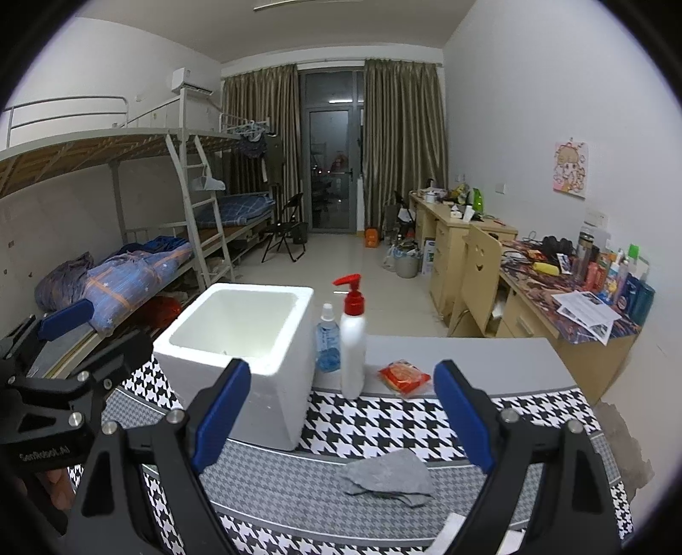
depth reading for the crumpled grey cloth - 0.245 m
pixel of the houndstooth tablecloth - (384, 423)
